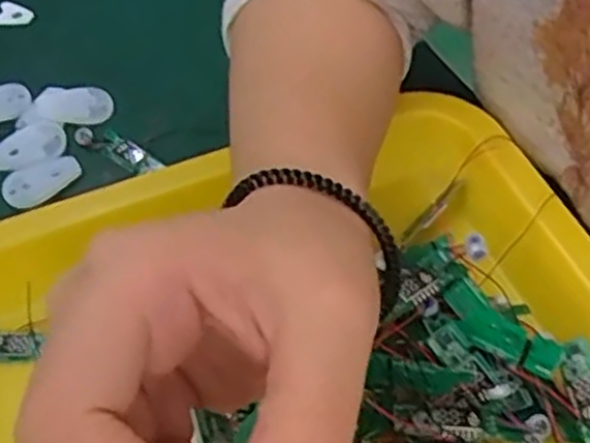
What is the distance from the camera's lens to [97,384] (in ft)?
0.44

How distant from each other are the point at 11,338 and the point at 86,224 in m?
0.05

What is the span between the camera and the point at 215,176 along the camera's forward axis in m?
0.32

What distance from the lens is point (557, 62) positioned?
275mm

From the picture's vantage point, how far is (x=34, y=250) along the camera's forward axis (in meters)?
0.31

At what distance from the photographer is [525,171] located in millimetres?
304

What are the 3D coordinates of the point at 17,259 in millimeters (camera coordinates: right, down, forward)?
(-111, 15, 306)

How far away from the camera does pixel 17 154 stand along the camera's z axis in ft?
1.21

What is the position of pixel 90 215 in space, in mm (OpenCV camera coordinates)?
(-82, -2, 309)

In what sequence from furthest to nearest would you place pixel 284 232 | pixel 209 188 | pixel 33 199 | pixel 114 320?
pixel 33 199
pixel 209 188
pixel 284 232
pixel 114 320

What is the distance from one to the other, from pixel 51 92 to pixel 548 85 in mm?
238

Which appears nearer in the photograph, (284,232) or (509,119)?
(284,232)

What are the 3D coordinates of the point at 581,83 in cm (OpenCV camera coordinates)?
(9.7, -4.7, 26.2)

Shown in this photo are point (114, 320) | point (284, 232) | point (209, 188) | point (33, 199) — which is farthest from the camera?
point (33, 199)

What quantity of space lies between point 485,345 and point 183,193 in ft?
0.43

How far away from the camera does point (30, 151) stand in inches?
14.57

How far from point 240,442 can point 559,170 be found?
0.676 ft

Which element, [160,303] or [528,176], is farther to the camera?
[528,176]

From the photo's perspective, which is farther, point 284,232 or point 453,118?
point 453,118

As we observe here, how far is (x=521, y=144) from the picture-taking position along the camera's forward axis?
0.32 metres

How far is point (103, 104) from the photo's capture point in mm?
388

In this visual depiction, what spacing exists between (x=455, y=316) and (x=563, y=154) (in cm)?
7.9
